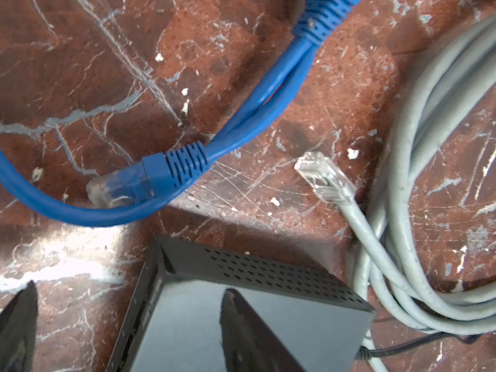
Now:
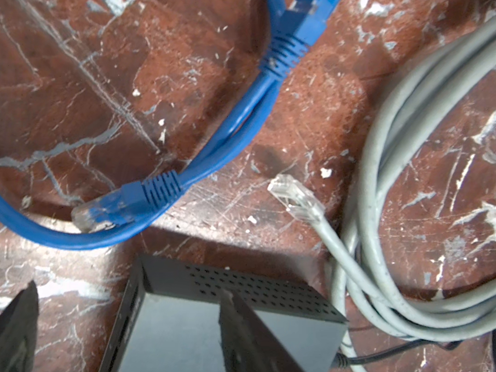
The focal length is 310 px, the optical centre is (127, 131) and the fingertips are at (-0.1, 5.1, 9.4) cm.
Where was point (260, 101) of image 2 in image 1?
[294, 68]
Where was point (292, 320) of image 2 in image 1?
[320, 307]
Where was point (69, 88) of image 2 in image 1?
[87, 49]
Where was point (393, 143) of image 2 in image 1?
[428, 122]
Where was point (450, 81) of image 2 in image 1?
[489, 58]
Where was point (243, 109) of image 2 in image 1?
[275, 77]
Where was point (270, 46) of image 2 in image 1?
[306, 9]
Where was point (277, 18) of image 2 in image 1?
out of view
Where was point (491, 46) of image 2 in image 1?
out of view
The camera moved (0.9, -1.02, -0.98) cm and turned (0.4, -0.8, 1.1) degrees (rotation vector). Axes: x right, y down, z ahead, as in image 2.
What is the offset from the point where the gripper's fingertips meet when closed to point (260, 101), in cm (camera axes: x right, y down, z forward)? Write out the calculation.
Same point in image 1: (294, 68)
Lens distortion: small
With the camera's turn undone = (294, 68) rotated by (-0.4, 0.8, -1.1) degrees = (298, 67)
Shift in x = 298 - 260 = 38 px
Pixels from centre = 298 - 127 = 171 px
Depth = (focal length * move right - pixels from centre * move ahead) / shift = (310 * 0.9 - 171 * (-0.98)) / 38 = (279 - (-167.58)) / 38 = 446.58 / 38 = 11.8 cm
Right of the camera = (x - centre x) * depth / focal length = (260 - 127) * 11.8 / 310 = 5.1 cm
Down from the camera = (y - centre y) * depth / focal length = (101 - 131) * 11.8 / 310 = -1.1 cm
From the fingertips = (right, down, depth) - fingertips = (5.1, -1.1, 11.8) - (-0.1, 5.1, 9.4) = (5.2, -6.2, 2.4) cm
Would the fingertips close on that exact spot? no
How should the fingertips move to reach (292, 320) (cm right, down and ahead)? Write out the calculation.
Same point in image 1: (320, 307)
Lens distortion: small
With the camera's turn undone = (320, 307) rotated by (-0.4, 0.8, -1.1) degrees = (330, 308)
Shift in x = 330 - 292 = 38 px
Pixels from centre = 330 - 127 = 203 px
Depth = (focal length * move right - pixels from centre * move ahead) / shift = (310 * 0.9 - 203 * (-0.98)) / 38 = (279 - (-198.94)) / 38 = 477.94 / 38 = 12.6 cm
Right of the camera ≈ 6.7 cm
Down from the camera ≈ 7.2 cm
From the fingertips = (right, down, depth) - fingertips = (6.7, 7.2, 12.6) - (-0.1, 5.1, 9.4) = (6.8, 2.1, 3.2) cm
Would the fingertips close on that exact spot? no
